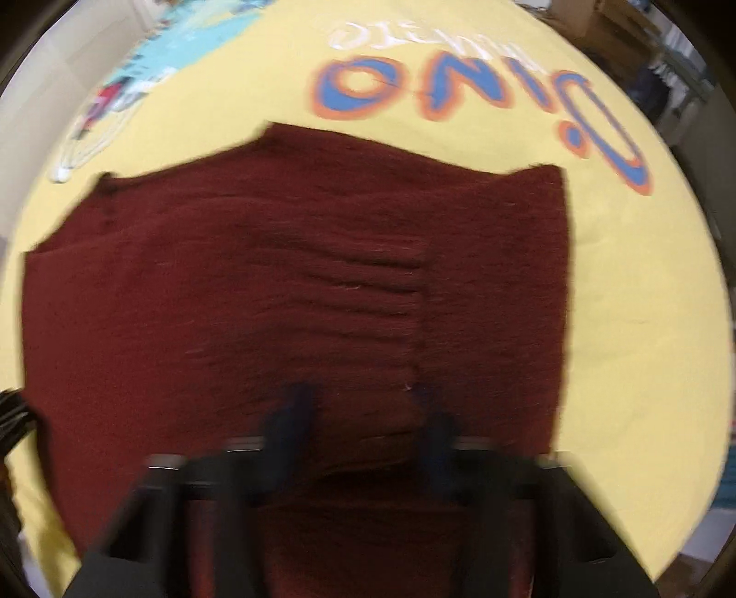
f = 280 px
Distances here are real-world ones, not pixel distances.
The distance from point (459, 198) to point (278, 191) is 9.3 cm.
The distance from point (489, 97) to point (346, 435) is 25.2 cm.
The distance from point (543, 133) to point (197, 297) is 26.1 cm.
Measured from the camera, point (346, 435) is 10.6 cm away.
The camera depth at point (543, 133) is 14.9 cm.
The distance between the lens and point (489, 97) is 15.9 cm.
